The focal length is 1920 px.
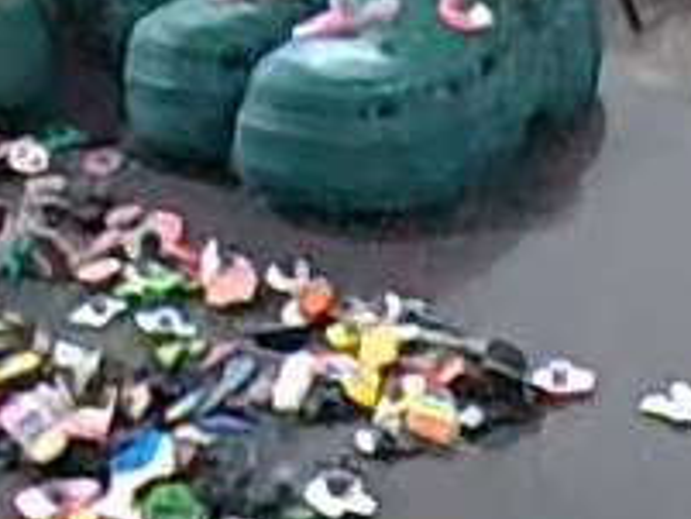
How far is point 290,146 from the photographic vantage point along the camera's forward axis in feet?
3.280

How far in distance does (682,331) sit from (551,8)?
11.25 inches

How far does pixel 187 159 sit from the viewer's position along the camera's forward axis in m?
1.083

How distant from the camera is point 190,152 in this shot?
3.537ft

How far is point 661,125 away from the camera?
109.5 cm

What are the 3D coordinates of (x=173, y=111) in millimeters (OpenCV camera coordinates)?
(-94, -81, 1072)

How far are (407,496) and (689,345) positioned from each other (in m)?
0.164

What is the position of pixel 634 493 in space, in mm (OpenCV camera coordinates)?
(113, 92, 745)

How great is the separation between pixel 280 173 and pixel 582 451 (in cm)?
28.9

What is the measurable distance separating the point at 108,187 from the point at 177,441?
0.968 feet

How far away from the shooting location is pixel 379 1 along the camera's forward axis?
3.343ft

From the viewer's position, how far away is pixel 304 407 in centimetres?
82.3

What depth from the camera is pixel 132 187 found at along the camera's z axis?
3.469 ft

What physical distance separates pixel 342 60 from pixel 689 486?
340mm

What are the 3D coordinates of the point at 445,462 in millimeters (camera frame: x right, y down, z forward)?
(41, 83, 782)

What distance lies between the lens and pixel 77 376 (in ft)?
2.780

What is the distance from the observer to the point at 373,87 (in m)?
0.984

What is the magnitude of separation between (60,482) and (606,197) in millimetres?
352
